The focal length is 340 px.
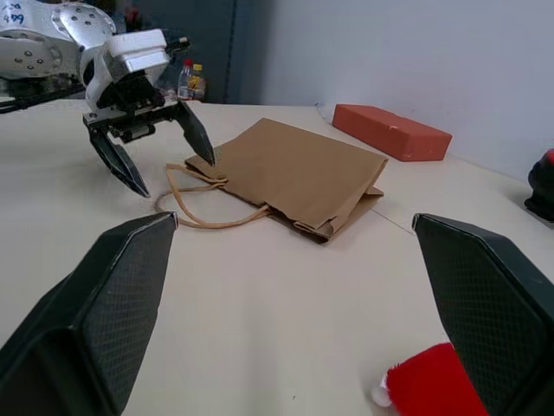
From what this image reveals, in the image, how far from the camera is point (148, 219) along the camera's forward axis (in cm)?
8.8

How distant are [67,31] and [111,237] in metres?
0.306

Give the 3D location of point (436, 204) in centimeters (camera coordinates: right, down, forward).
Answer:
(22.0, -0.4, 45.6)

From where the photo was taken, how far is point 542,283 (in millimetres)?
60

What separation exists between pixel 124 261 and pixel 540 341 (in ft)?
0.247

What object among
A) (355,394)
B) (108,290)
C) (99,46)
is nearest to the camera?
(108,290)

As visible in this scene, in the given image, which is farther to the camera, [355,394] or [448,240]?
[355,394]

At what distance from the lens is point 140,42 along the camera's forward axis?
0.249 meters

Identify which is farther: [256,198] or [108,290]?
[256,198]

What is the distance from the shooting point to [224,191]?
0.380m

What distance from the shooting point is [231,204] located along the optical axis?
35.4 centimetres

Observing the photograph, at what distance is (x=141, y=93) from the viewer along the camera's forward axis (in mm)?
289

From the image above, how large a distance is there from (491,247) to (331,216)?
243 millimetres

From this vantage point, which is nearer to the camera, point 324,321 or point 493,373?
point 493,373

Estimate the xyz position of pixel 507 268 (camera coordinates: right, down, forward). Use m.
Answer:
(0.044, 0.011, 0.063)

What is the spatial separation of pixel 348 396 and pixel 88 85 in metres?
0.310

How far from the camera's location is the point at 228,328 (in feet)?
0.695

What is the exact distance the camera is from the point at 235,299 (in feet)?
0.770

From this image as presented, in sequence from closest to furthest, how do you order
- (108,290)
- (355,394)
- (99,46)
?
(108,290)
(355,394)
(99,46)

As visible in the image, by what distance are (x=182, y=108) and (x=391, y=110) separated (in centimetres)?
65.8

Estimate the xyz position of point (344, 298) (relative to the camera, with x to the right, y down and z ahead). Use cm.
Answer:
(5.3, 6.7, 25.1)

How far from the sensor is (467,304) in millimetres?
74

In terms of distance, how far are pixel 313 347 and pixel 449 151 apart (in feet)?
2.220
